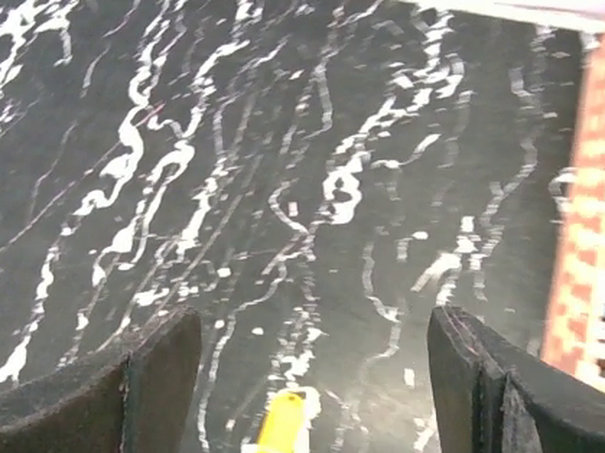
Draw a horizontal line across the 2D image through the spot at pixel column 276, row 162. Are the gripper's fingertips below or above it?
below
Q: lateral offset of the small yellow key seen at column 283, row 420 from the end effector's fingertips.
left by 28 mm
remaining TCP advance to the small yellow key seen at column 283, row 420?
60 mm
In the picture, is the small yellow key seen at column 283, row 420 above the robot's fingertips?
no
